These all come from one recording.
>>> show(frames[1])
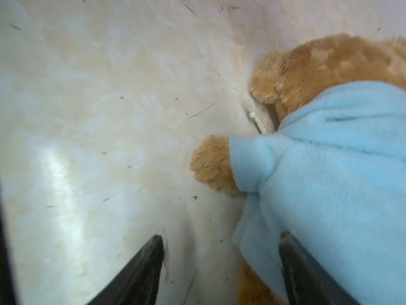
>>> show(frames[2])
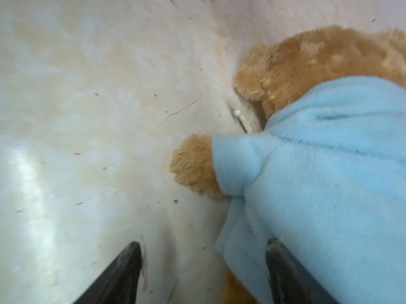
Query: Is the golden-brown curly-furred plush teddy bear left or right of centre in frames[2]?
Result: right
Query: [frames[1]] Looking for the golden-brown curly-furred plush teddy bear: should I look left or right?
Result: right
